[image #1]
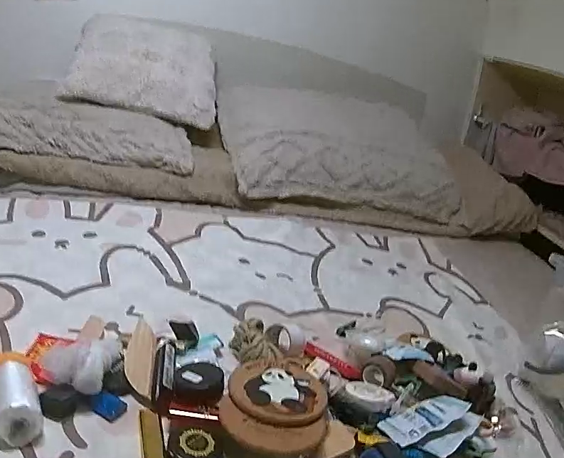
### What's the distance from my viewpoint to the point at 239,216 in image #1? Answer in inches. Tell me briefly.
Somewhere near 34.1 in.

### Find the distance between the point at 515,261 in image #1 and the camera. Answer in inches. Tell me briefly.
About 45.5 in from the camera.

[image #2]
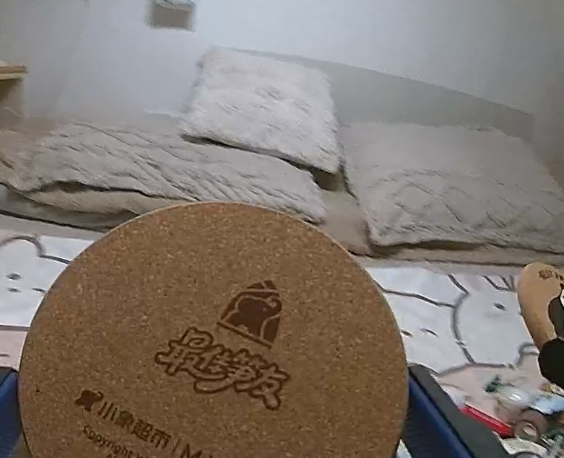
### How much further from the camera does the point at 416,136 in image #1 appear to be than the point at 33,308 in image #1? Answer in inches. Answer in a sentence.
The gap is 32.3 in.

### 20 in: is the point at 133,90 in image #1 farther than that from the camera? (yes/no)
yes

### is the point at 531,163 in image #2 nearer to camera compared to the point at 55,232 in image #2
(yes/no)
no

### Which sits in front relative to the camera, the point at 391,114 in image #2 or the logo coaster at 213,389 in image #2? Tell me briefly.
The logo coaster at 213,389 in image #2.

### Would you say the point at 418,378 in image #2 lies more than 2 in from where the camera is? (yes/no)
yes

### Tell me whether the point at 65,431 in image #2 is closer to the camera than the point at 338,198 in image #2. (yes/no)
yes

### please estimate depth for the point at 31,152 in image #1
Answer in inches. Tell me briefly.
30.9 in, roughly.

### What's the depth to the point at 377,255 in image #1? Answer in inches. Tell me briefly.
35.8 in.

